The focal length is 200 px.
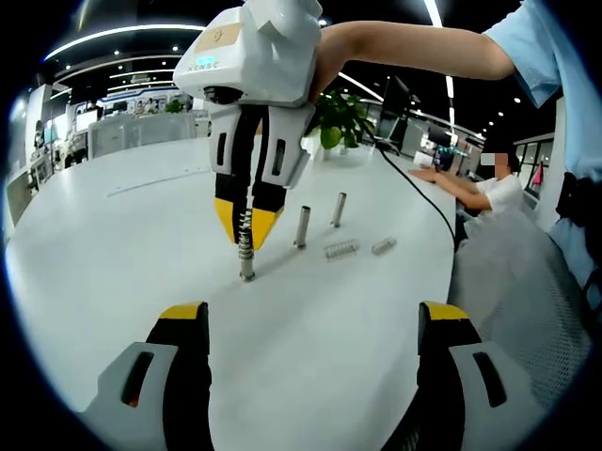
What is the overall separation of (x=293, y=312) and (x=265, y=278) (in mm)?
51

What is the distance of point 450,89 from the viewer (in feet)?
10.860

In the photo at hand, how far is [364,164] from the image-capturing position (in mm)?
860

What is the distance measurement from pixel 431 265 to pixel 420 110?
6313 millimetres

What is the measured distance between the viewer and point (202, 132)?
248.2cm

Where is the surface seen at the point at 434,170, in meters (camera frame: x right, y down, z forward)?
(0.668, -0.262, 0.894)

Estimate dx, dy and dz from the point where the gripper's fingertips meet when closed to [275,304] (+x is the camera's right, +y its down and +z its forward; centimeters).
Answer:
(-3.6, 2.3, 6.1)

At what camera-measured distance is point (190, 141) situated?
805mm

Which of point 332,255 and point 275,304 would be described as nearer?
point 275,304

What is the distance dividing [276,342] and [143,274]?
0.535 ft

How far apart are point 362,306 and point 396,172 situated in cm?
85.8

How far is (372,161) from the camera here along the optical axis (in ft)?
3.369

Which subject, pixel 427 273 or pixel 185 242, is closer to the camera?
pixel 185 242

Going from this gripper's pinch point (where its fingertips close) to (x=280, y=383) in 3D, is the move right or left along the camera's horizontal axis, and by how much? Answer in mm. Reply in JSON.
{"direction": "left", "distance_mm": 25}

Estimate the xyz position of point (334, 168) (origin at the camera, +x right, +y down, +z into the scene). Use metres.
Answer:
(0.088, -0.178, 0.681)

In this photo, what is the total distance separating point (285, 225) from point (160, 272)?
19.2 centimetres

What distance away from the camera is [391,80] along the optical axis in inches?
54.74

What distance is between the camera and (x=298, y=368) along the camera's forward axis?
4.86 inches

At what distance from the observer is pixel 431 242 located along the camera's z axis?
336 millimetres

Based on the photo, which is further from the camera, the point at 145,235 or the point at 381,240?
the point at 381,240

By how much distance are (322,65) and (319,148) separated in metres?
0.635

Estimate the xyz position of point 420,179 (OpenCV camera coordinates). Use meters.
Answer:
(0.573, -0.203, 0.894)

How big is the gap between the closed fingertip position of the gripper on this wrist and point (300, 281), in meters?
0.096

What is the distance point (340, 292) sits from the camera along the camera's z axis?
0.671 feet

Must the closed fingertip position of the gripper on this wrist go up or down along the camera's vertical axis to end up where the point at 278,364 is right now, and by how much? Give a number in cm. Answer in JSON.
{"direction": "down", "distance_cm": 5.5}

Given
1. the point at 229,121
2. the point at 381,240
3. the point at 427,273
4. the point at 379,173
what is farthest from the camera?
the point at 379,173

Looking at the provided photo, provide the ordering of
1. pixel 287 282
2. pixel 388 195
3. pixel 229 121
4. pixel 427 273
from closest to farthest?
pixel 229 121 < pixel 287 282 < pixel 427 273 < pixel 388 195
